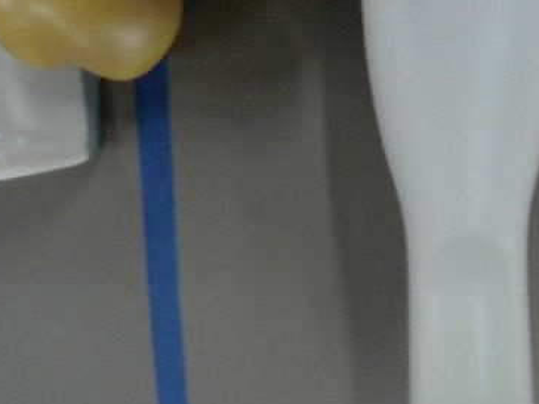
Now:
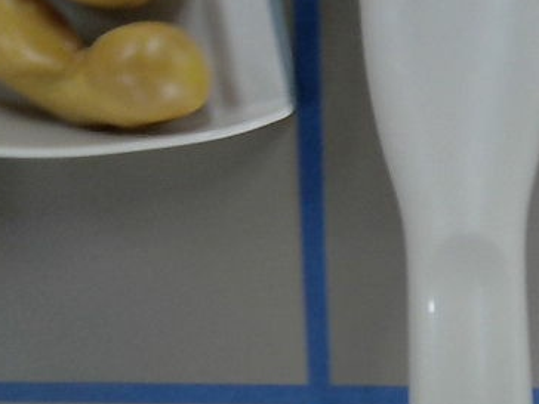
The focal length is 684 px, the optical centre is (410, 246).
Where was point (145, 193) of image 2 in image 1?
out of view
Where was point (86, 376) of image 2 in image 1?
out of view
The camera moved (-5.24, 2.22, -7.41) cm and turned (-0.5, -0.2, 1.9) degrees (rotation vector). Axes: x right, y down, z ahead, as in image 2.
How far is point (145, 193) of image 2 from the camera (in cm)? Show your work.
Match in image 1: out of view, so can't triangulate
Estimated depth ≈ 28.8 cm
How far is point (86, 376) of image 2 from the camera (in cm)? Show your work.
Match in image 1: out of view, so can't triangulate
Estimated depth ≈ 31.1 cm
